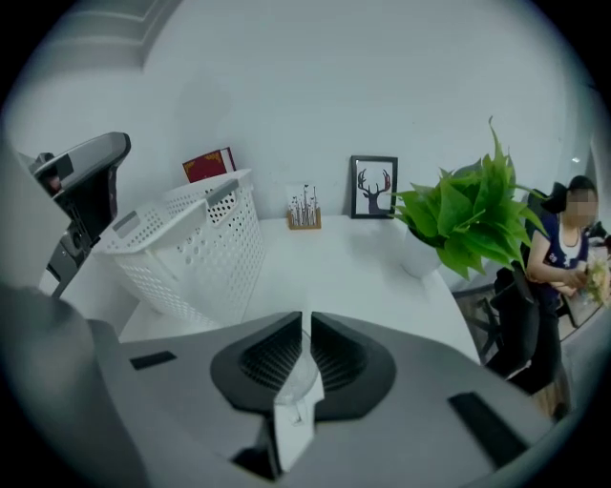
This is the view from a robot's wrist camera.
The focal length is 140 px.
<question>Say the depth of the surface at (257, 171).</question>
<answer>45.5 centimeters, roughly.</answer>
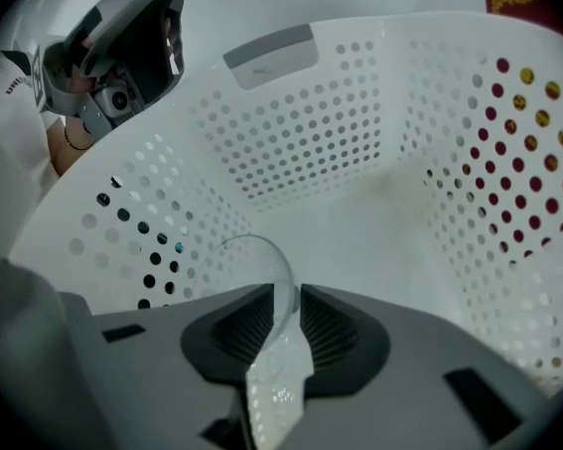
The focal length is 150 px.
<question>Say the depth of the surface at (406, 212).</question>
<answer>16.8 centimeters, roughly.</answer>
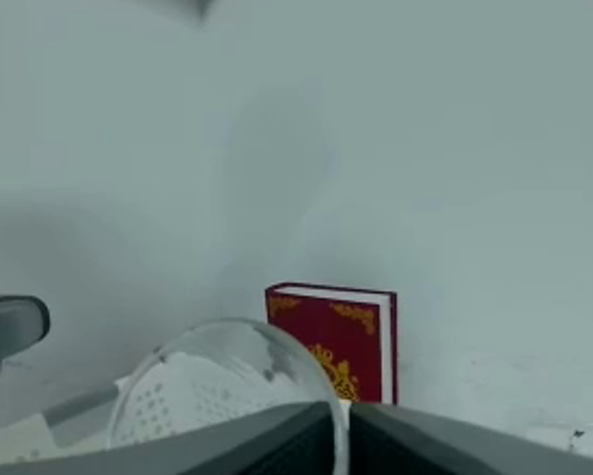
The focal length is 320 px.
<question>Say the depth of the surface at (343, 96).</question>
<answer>45.6 centimeters, roughly.</answer>
